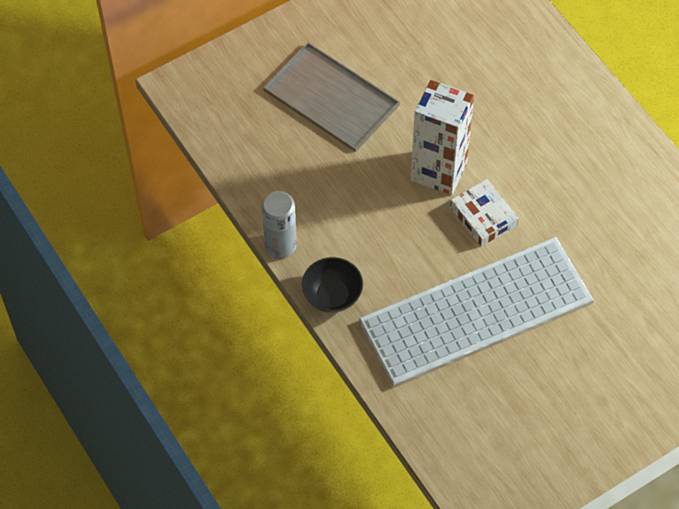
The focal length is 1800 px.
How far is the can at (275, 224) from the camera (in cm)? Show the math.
Real size ≈ 5.1 cm
Edges: (263, 226), (295, 223)
Size in the image = √((295 - 263)² + (226 - 223)²) = 32 px
Distance from the camera = focal length · real size / size in the image = 1800 · 5.1 / 32 = 286.9 cm
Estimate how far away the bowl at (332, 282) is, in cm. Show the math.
Real size ≈ 9.4 cm
Edges: (311, 304), (352, 263)
Size in the image = √((352 - 311)² + (304 - 263)²) = 58 px
Distance from the camera = focal length · real size / size in the image = 1800 · 9.4 / 58 = 291.7 cm
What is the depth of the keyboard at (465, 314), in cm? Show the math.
Real size ≈ 35.7 cm
Edges: (375, 353), (574, 269)
Size in the image = √((574 - 375)² + (353 - 269)²) = 216 px
Distance from the camera = focal length · real size / size in the image = 1800 · 35.7 / 216 = 297.5 cm
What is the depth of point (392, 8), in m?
3.21
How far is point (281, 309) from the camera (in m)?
3.67
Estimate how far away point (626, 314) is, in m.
2.91
